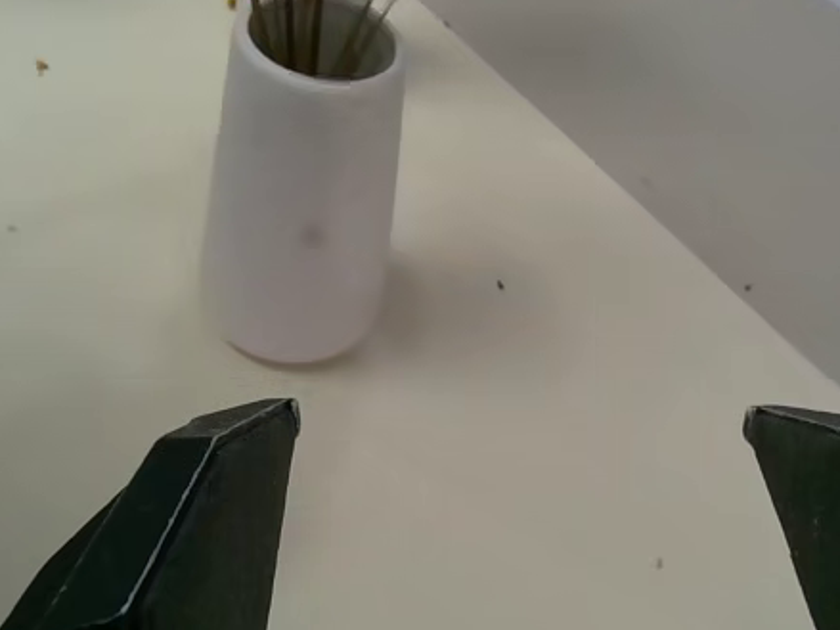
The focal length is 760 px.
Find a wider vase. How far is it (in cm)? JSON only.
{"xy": [309, 146], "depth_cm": 24.3}
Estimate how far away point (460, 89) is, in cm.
48.2
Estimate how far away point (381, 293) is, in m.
0.354
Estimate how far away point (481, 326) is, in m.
0.374
